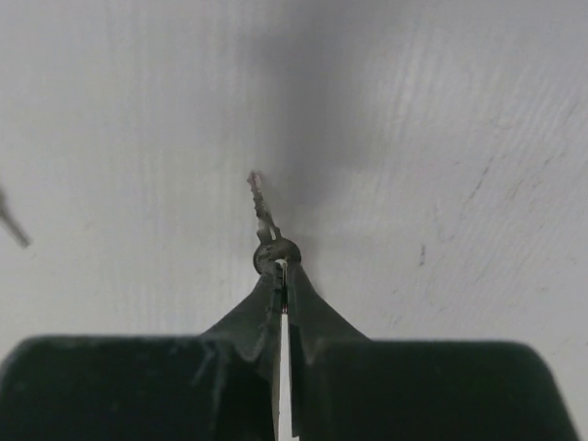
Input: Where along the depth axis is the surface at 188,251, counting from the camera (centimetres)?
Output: Approx. 17.3 cm.
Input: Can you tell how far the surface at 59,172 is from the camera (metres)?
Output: Approx. 0.154 m.
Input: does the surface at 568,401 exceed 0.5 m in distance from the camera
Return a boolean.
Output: False
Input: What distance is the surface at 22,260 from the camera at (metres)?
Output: Approx. 0.183 m.
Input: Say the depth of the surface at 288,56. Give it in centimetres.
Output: Approx. 12.5 cm.
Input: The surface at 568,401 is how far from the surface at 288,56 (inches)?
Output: Approx. 9.7 in.
